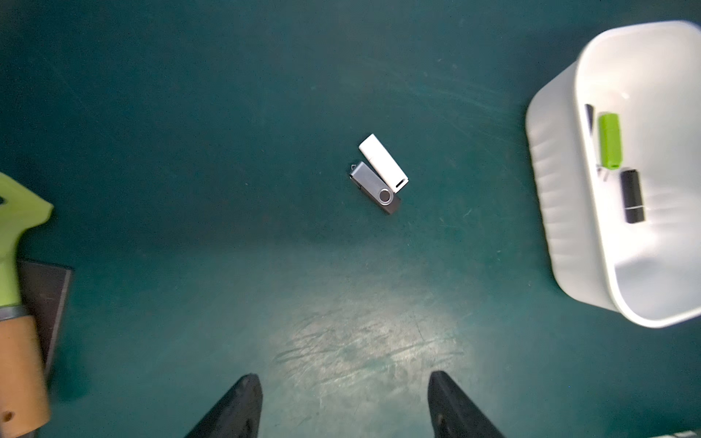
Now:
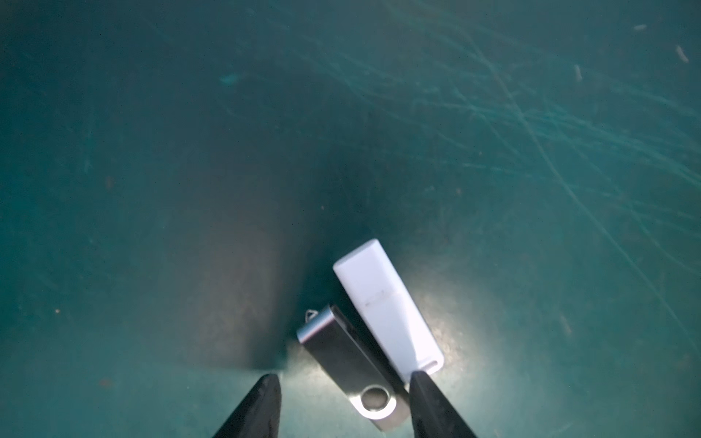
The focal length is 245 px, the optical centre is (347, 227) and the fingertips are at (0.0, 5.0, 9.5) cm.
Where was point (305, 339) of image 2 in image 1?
[353, 174]
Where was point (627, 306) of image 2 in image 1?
[472, 151]
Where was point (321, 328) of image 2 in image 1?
[359, 169]
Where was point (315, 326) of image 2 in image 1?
[356, 168]
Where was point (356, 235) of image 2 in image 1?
[365, 134]
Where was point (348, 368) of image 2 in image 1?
[372, 183]
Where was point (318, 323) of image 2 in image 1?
[357, 167]
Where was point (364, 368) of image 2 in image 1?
[378, 183]
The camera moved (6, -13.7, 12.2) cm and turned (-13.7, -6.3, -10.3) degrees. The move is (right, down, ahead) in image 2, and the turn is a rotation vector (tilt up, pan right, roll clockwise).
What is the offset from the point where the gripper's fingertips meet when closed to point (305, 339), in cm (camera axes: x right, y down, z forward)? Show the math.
Same point in image 1: (353, 174)
Lens distortion: small
Corrected for the turn = (353, 174) rotated by (13.7, 6.3, 10.3) degrees = (398, 112)
Shift in y = 112 - 339 = -227 px
Pixels from centre = 112 - 227 = -115 px
Depth = (focal length * move down - pixels from centre * move ahead) / shift = (245 * (-13.7) - (-115) * 12.2) / (-227) = (-3356.5 - (-1403)) / (-227) = -1953.5 / (-227) = 8.6 cm
Right of the camera ~ -1.5 cm
Down from the camera ~ 3.7 cm
From the fingertips = (right, down, depth) - fingertips = (-1.5, 3.7, 8.6) - (0.0, 5.0, 9.5) = (-1.5, -1.3, -0.9) cm
Would closing now pinch that exact spot? maybe
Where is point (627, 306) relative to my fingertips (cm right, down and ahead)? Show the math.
Same point in image 1: (472, 151)
Lens distortion: small, but non-square pixels can throw off triangulation
Depth by eye ~ 10.1 cm
Right of the camera ~ 11.6 cm
Down from the camera ~ 3.0 cm
From the fingertips = (right, down, depth) - fingertips = (11.6, 3.0, 10.1) - (0.0, 5.0, 9.5) = (11.6, -2.0, 0.6) cm
Would closing now pinch that exact spot? no
